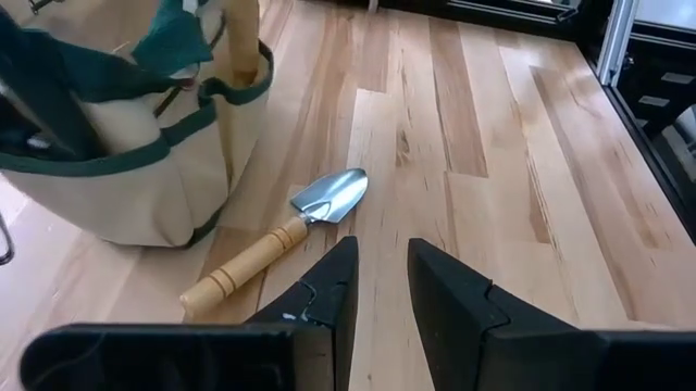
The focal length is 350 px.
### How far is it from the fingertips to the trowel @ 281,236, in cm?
14.7 cm

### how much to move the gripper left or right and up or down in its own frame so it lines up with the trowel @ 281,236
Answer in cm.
left 5.9 cm, down 5.2 cm

